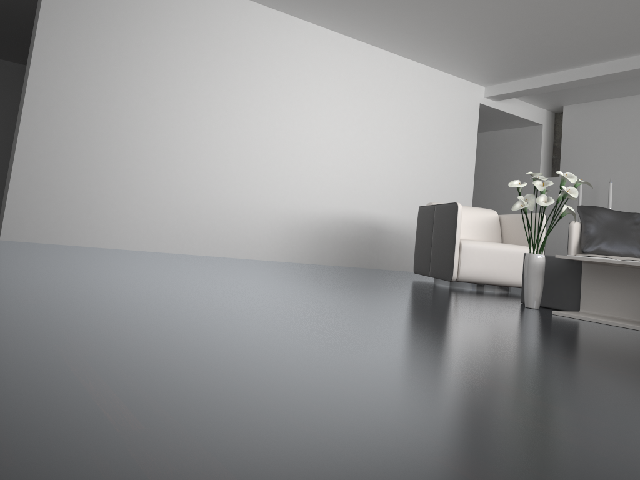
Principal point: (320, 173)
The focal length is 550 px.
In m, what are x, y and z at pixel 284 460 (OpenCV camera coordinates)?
(-0.04, 0.34, 0.65)

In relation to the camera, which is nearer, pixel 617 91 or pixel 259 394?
pixel 259 394

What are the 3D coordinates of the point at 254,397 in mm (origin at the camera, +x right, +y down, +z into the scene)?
(-106, 359, 883)

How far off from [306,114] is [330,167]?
2.02 feet

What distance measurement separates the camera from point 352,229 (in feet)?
19.7

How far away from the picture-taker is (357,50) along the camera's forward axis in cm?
612

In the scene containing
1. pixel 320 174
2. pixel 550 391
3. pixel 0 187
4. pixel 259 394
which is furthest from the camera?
pixel 0 187

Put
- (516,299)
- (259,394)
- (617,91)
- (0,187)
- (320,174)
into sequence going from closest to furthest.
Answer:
(259,394), (516,299), (320,174), (617,91), (0,187)

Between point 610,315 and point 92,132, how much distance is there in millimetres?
3924

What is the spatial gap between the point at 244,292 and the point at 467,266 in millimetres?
2320

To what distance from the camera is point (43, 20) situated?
171 inches

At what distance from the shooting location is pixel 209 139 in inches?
200

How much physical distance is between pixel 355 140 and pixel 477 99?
2.14m

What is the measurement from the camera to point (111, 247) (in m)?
4.57

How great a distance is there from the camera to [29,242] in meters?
4.19

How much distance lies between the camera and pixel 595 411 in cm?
103

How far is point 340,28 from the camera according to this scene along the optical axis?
19.2 feet

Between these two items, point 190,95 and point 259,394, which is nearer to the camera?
point 259,394

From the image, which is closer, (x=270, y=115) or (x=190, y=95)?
(x=190, y=95)

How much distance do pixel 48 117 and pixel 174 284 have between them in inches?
103

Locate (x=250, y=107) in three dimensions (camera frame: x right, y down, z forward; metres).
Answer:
(-0.68, -0.64, 5.35)

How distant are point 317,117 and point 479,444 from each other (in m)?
5.11

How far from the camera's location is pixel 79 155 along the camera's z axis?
14.6 ft
